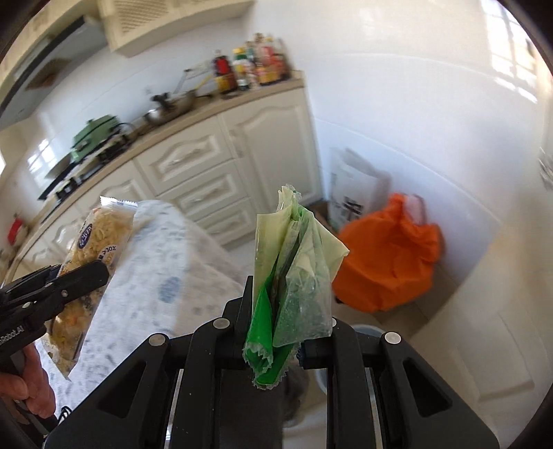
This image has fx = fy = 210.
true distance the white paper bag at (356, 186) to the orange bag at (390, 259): 0.27 m
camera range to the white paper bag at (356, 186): 0.68 m
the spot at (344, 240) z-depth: 0.62 m
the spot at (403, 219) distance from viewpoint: 0.55 m
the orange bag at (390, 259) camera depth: 0.58 m
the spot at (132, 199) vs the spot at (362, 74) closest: the spot at (362, 74)
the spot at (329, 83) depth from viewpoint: 0.66 m
